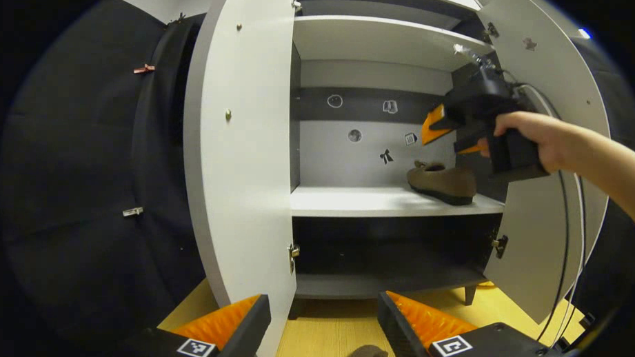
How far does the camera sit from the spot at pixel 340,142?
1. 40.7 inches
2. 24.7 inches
2
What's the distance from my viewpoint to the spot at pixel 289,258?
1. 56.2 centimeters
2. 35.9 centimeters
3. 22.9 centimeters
2
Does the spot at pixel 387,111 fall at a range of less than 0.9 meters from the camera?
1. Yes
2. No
1
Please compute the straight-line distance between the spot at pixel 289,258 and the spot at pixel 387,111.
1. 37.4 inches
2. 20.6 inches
2
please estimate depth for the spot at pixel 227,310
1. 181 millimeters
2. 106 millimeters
2
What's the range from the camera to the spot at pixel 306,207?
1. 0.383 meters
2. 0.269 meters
1
